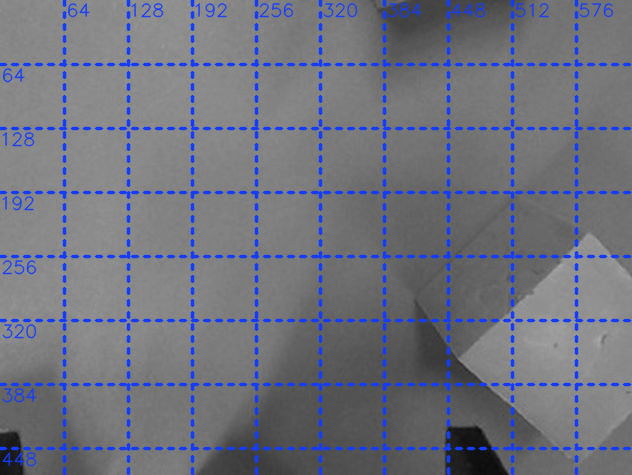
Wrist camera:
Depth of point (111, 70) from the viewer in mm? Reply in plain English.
Somewhere near 263mm.
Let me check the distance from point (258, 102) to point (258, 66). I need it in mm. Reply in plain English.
I get 14mm.
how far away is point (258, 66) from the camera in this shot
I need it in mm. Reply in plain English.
268mm.
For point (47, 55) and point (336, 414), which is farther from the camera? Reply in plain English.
Point (336, 414) lies farther out.
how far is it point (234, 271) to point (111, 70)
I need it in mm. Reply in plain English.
Roughly 92mm in a straight line.
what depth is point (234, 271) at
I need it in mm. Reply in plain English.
About 289mm.
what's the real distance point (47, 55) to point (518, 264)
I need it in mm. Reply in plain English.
It's about 188mm.
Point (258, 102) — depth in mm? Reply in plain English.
Depth: 272mm.
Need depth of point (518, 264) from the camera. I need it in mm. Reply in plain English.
About 257mm.
